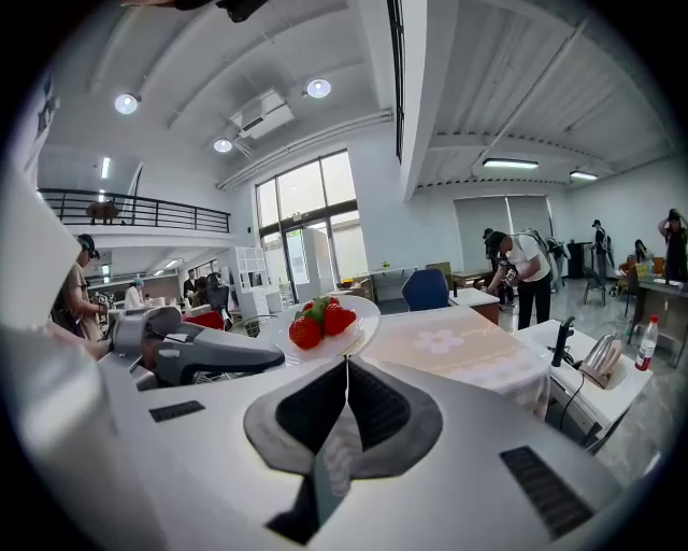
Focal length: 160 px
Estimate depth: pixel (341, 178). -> About 431.7 cm.
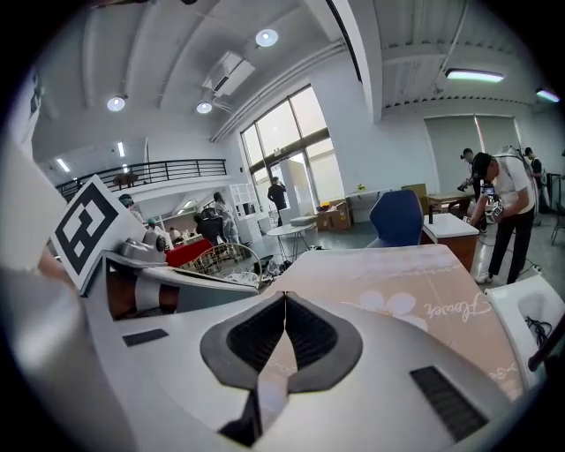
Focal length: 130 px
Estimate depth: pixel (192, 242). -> About 154.9 cm.
